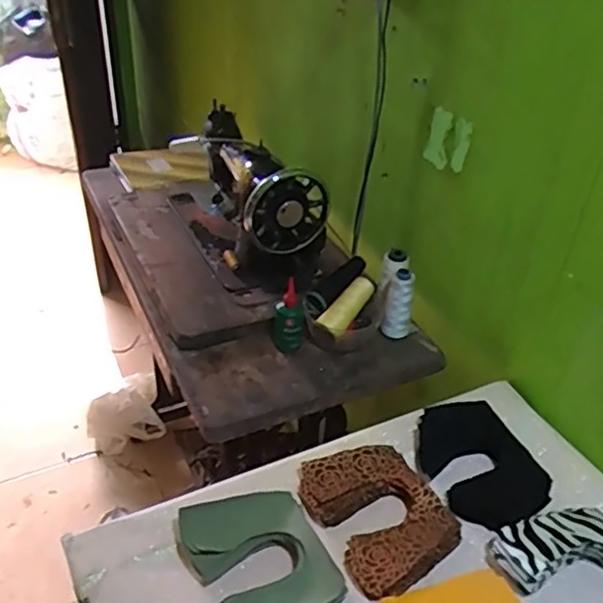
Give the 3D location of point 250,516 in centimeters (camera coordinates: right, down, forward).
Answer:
(-5.4, 22.8, 66.2)

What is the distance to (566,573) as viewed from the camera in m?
0.675

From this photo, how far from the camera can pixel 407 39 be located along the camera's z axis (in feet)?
3.228

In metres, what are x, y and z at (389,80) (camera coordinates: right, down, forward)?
(0.145, -0.364, 1.026)

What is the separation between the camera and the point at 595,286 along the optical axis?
29.61 inches

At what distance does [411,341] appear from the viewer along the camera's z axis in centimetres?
99.8

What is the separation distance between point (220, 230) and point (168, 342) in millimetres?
367

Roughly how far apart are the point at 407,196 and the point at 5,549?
1266 mm

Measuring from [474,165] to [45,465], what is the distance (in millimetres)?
1399

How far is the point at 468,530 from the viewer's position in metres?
0.710

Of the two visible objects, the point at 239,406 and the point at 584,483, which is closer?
the point at 584,483

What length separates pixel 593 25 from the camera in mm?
673

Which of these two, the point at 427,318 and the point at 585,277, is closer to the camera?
the point at 585,277

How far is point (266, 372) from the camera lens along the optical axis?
3.034ft

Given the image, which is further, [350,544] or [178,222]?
[178,222]

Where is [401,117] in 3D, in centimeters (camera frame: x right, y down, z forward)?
(16.8, -30.8, 104.6)

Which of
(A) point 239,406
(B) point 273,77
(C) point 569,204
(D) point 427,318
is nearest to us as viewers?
(C) point 569,204

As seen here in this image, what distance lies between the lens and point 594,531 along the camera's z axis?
66.3 cm

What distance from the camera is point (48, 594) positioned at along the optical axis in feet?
4.536

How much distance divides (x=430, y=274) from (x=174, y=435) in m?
0.985

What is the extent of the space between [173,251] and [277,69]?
21.09 inches

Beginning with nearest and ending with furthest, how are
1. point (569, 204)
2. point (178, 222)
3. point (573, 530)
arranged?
point (573, 530)
point (569, 204)
point (178, 222)

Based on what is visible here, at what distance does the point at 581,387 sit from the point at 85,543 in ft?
2.075
